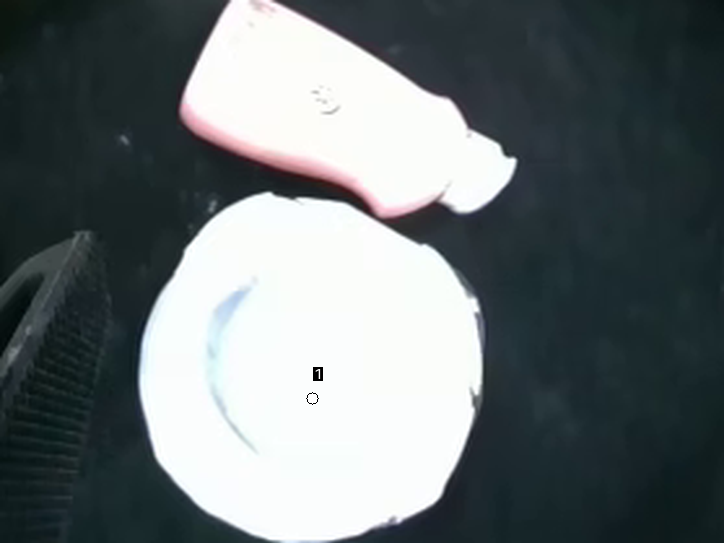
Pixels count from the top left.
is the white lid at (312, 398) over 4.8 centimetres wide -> yes
